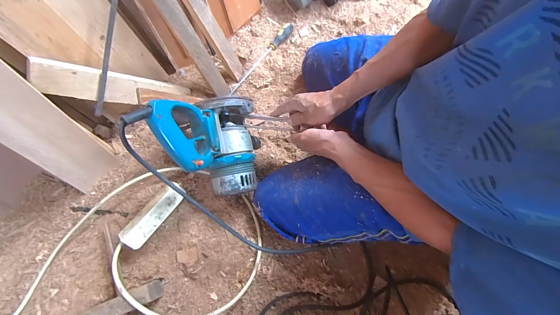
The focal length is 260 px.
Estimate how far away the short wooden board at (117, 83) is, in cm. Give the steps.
Endpoints: (27, 62), (188, 94)
Real size ≈ 38.8 cm
Size in pixels = √((188 − 27)² + (94 − 62)²) = 164 px
Depth = focal length × real size / size in pixels = 260 × 38.8 / 164 = 61.5 cm
